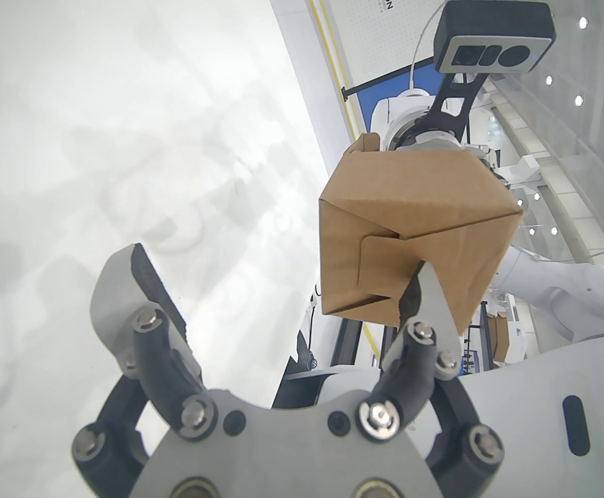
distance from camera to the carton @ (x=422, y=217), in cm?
Approximately 10.5 cm
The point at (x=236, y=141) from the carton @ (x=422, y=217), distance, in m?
Approximately 0.327 m
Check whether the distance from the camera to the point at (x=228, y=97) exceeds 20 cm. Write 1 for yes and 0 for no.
1
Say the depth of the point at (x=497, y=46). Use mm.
Approximately 146 mm
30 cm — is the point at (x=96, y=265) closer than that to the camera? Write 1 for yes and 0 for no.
1
